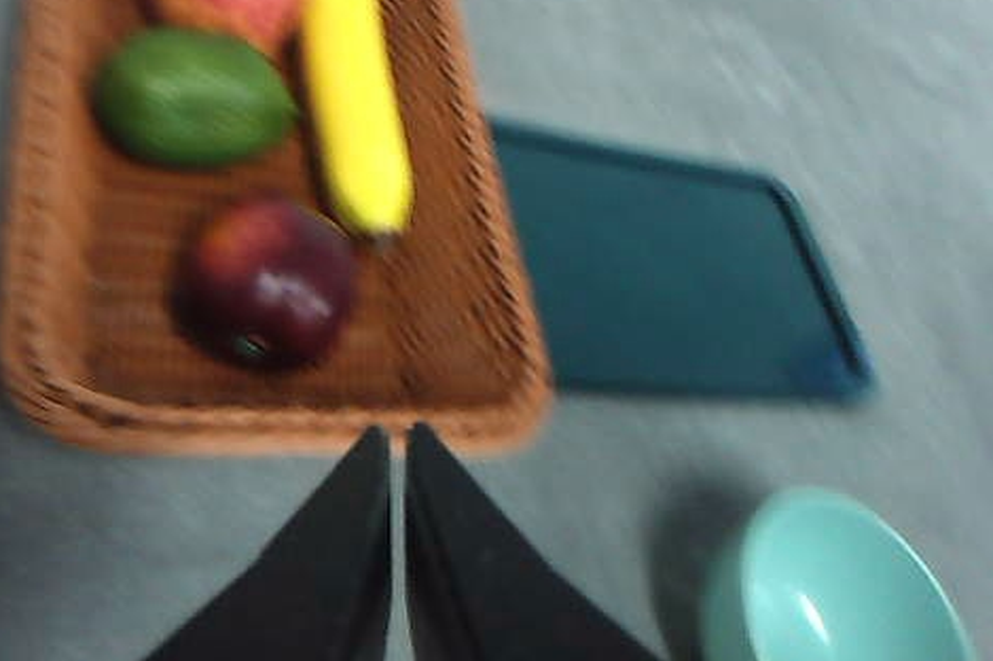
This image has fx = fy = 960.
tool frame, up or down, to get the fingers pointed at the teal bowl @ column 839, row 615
down
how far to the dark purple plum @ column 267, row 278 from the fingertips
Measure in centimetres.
21.9 cm
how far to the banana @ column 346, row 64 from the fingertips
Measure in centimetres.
31.8 cm
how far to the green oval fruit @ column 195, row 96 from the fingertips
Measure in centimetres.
27.0 cm
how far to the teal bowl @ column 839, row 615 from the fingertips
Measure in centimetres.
39.7 cm
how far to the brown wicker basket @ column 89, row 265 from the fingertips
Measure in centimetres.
26.4 cm
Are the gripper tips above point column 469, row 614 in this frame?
yes
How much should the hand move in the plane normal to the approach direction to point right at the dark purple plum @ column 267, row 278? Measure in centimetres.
left by 4.7 cm, down by 6.5 cm
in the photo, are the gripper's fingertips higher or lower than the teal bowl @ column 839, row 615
higher
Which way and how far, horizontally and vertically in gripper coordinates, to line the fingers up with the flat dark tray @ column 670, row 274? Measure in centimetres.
right by 14.7 cm, down by 13.9 cm
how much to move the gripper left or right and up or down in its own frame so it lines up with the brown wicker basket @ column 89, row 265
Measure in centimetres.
left by 11.7 cm, down by 7.0 cm
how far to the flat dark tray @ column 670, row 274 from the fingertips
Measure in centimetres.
43.0 cm
